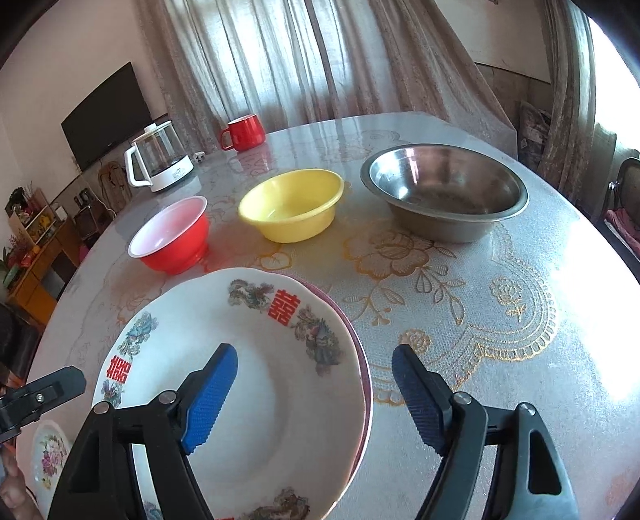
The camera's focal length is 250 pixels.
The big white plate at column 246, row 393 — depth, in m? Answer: Approximately 0.143 meters.
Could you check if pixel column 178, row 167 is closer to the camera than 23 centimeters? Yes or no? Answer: No.
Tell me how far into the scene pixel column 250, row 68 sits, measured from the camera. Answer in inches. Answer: Approximately 50.0 inches.
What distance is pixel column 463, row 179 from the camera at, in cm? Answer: Approximately 24.2 centimeters.
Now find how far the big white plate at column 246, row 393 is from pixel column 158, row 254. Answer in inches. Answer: Approximately 6.7 inches.
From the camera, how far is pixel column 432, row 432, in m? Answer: Approximately 0.060 meters.
